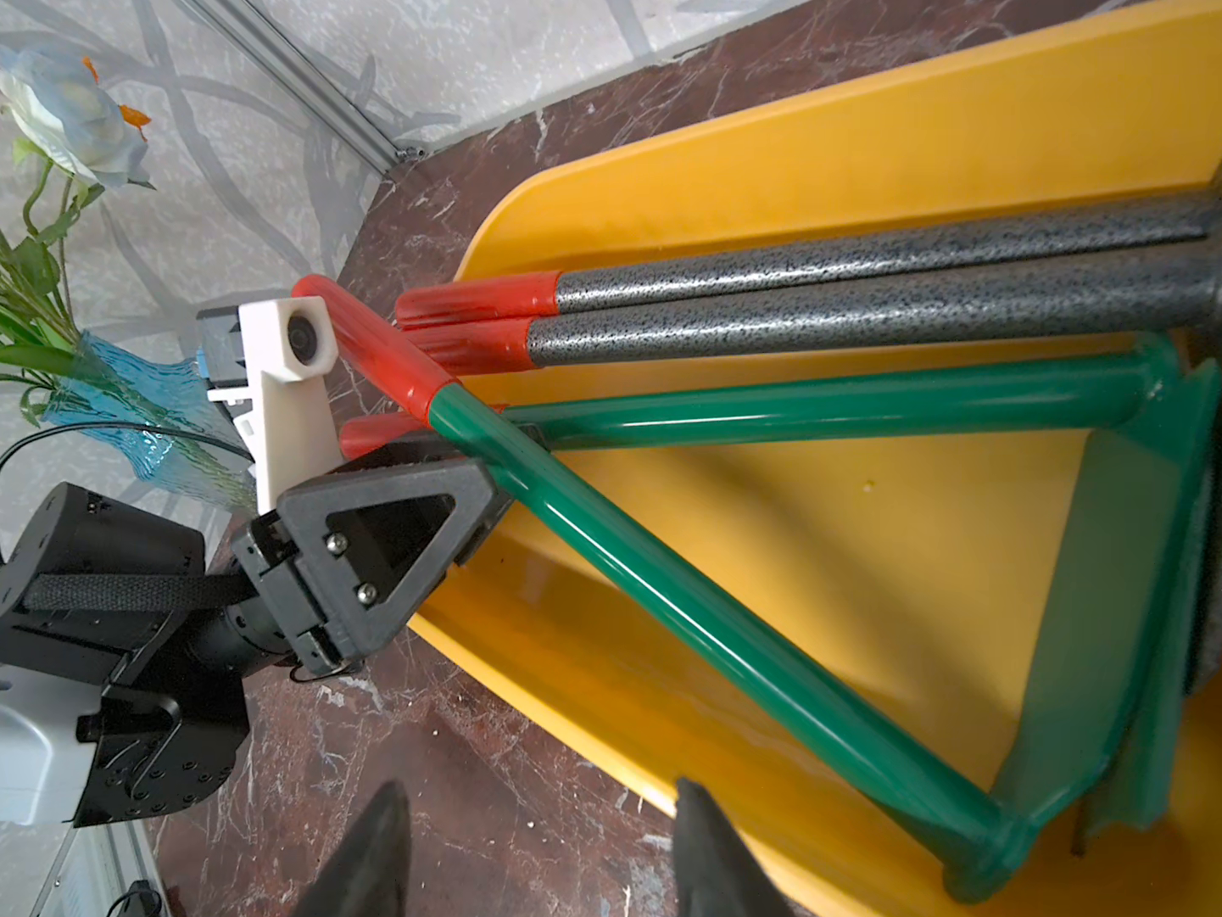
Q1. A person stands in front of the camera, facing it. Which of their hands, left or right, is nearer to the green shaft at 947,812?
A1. left

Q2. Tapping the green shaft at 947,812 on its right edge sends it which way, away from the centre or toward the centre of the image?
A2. toward the centre

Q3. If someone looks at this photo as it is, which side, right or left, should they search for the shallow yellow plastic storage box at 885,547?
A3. right

